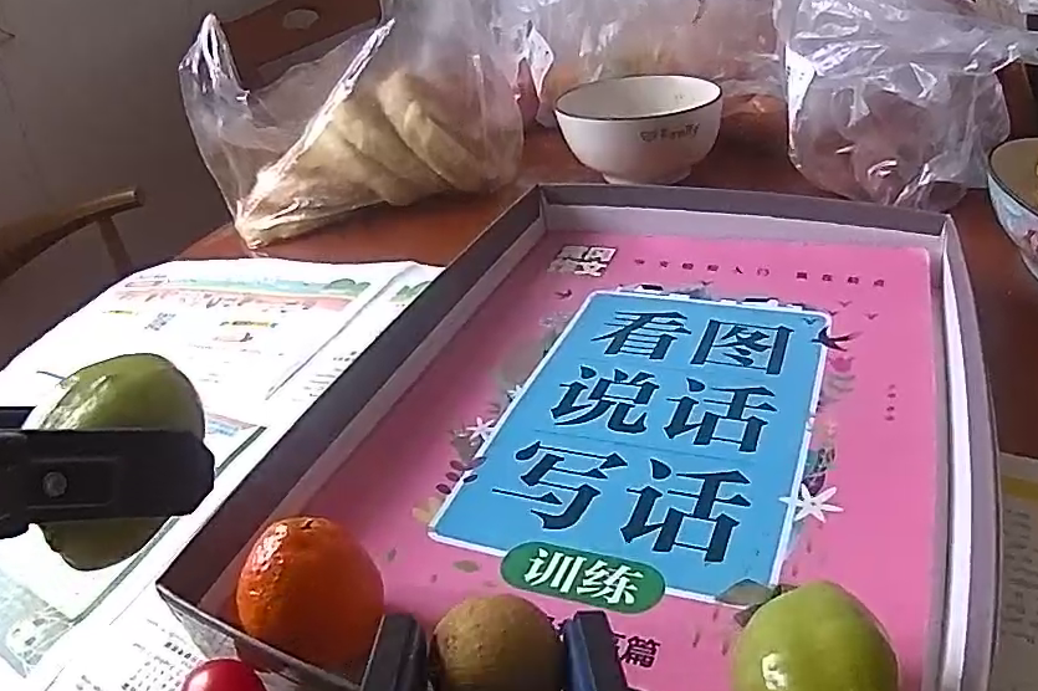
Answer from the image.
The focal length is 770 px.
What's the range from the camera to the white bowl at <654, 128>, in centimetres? 43.6
